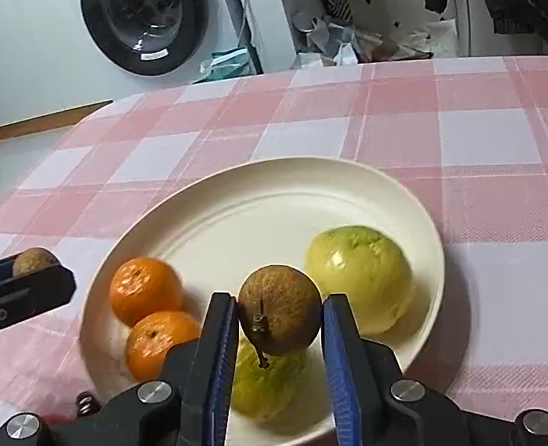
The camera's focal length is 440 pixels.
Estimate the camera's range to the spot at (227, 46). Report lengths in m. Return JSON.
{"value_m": 1.269}

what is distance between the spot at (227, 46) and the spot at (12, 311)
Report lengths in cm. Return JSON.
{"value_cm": 125.4}

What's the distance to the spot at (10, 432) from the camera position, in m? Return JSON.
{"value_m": 0.064}

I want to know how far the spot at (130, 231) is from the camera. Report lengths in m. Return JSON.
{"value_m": 0.275}

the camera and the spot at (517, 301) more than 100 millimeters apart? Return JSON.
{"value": true}

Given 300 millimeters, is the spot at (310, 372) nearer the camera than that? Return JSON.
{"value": true}

